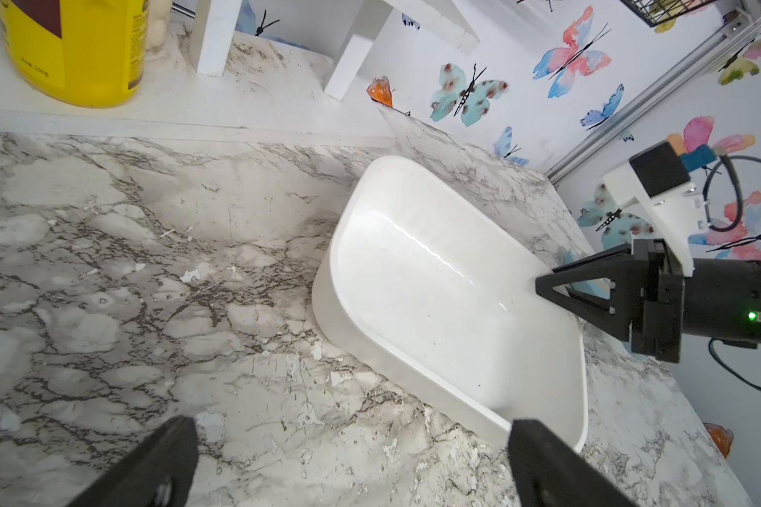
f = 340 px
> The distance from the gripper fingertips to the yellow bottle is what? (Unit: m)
roughly 0.242 m
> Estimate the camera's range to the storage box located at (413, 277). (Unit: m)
I'd say 0.321 m.
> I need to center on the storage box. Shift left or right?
right
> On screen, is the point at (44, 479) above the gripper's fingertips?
No.
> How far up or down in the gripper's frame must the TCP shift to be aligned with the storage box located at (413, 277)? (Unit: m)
It's 0.083 m down.
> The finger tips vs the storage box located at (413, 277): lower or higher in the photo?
In the photo, the finger tips appear lower than the storage box located at (413, 277).
